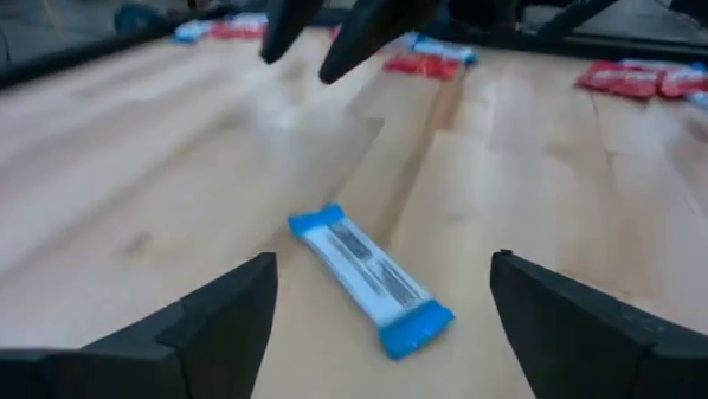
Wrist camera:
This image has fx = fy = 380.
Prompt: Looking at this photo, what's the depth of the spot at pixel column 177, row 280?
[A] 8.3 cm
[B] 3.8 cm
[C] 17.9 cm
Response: C

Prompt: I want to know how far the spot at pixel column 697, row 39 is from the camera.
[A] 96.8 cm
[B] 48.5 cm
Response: B

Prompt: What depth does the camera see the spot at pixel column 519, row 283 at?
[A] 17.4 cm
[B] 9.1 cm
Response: B

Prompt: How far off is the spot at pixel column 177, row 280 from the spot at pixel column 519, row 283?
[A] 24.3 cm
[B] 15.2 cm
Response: B

